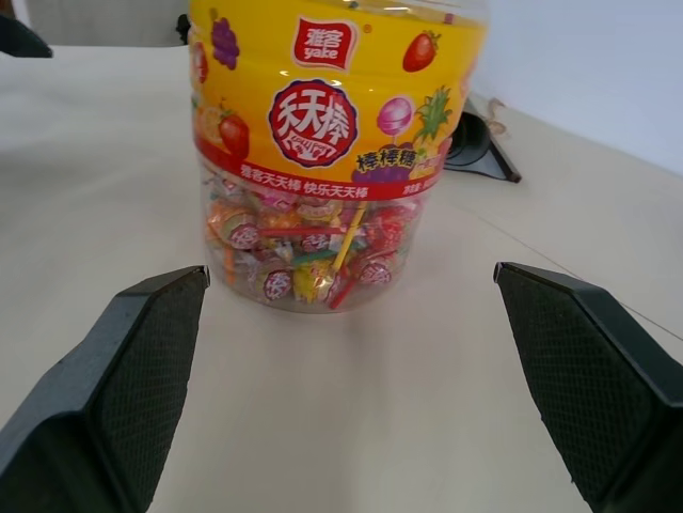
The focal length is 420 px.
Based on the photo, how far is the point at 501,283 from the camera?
0.101 meters

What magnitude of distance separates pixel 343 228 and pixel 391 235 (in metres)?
0.031

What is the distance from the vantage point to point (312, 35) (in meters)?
0.151

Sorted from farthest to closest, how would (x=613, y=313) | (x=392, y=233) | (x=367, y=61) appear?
(x=392, y=233)
(x=367, y=61)
(x=613, y=313)

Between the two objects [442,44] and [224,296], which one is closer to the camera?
[442,44]

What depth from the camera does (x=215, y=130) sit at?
0.618ft

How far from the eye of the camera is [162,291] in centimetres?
7.6

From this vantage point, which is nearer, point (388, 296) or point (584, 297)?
point (584, 297)

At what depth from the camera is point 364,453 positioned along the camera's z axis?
6.80 inches

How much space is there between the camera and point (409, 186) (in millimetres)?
203

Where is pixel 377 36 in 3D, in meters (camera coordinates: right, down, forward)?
(0.016, -0.079, 0.152)

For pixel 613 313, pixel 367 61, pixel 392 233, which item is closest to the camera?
pixel 613 313

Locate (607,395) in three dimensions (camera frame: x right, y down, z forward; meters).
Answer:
(0.042, 0.022, 0.063)

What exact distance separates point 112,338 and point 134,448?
0.017 metres

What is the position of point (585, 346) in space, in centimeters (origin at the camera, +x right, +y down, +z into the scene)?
(4.1, 1.5, 6.8)

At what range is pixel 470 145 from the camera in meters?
0.428

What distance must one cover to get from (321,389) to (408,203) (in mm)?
101

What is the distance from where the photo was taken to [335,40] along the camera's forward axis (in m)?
0.151

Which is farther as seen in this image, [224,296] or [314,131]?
[224,296]

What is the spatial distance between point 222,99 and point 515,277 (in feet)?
0.461

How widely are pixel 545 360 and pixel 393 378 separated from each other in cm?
13.4

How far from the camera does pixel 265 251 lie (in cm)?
22.2

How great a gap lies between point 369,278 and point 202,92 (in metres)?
0.129
